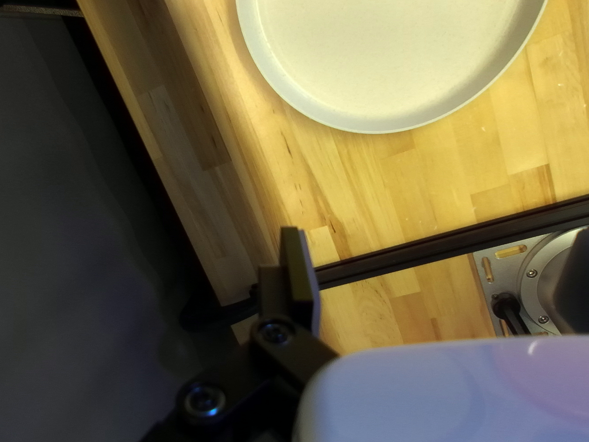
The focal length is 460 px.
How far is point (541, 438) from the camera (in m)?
0.062
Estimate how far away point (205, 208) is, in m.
0.512
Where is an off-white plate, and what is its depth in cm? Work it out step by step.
Position in the image: (376, 64)
Endpoints: (258, 66), (507, 66)
Span in the image = 507 - 258 = 249 px
Real span ~ 21.4 cm
Depth = focal length * real span / span in the image = 460 * 21.4 / 249 = 39.5 cm
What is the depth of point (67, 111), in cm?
57.1
